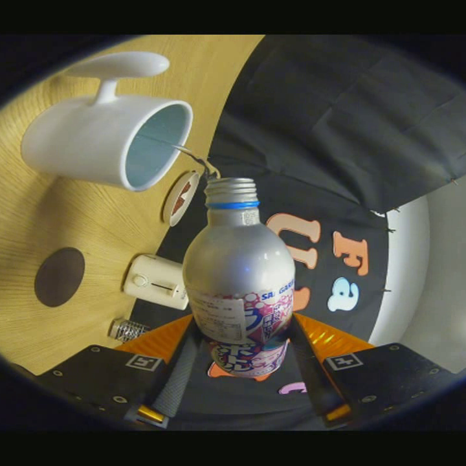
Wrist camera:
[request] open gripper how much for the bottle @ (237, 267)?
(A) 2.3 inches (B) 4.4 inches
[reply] (A) 2.3 inches
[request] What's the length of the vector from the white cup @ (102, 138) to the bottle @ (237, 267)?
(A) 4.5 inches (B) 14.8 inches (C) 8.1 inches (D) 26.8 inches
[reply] (A) 4.5 inches
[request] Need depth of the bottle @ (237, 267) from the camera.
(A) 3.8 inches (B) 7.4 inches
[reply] (A) 3.8 inches
